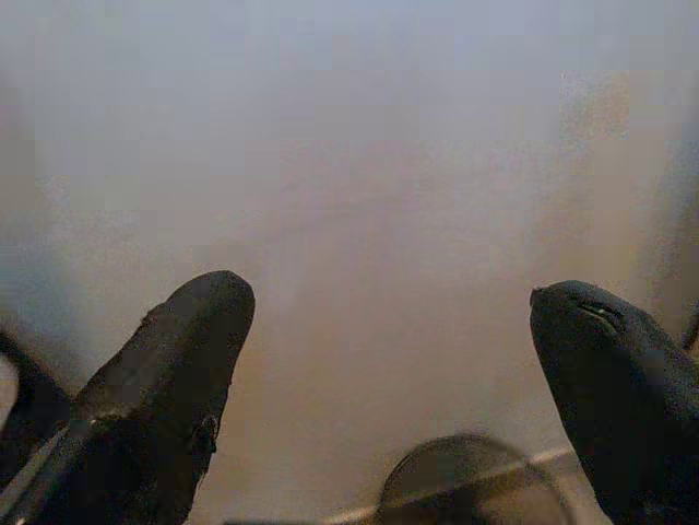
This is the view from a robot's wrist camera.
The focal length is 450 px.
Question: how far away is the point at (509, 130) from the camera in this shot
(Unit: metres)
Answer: 0.355 m

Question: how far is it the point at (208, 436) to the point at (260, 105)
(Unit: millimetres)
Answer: 258 mm

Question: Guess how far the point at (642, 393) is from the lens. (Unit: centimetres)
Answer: 6.5 cm

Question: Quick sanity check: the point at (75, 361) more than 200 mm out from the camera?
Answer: yep

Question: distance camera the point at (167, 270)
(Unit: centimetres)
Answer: 35.7 cm

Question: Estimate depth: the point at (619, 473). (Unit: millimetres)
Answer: 70 mm

